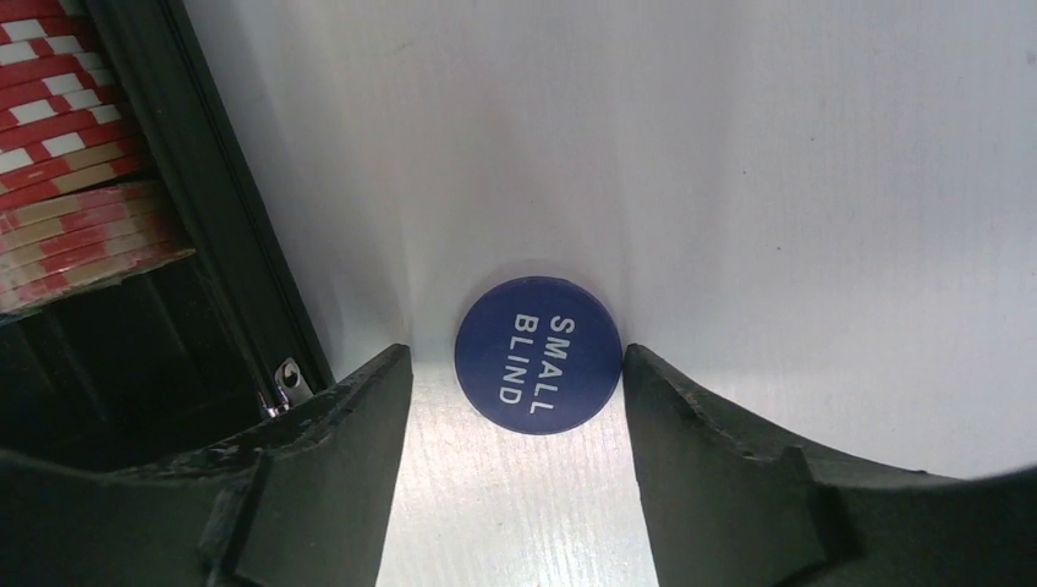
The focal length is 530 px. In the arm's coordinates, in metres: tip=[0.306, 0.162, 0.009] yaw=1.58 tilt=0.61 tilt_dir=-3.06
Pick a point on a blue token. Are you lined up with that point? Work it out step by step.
Blue token: at (539, 355)
Spot straight below the gripper: (517, 353)
Offset right in the picture ≈ 0.006 m
Offset up in the picture ≈ 0.000 m
Picture right, in the arm's axes = (cos(yaw), sin(yaw)) = (cos(1.58), sin(1.58)) = (-0.009, 1.000)
Picture up, in the arm's axes = (-sin(yaw), cos(yaw)) = (-1.000, -0.009)
Move = offset right × picture right + offset up × picture up = 0.006 × (-0.009, 1.000) + 0.000 × (-1.000, -0.009) = (0.000, 0.006) m
New position = tip + move = (0.306, 0.162) + (0.000, 0.006) = (0.306, 0.168) m
Length of the move = √(0.000² + 0.006²) = 0.006 m
Lined up (within 0.02 m)? 0.006 < 0.02, so yes
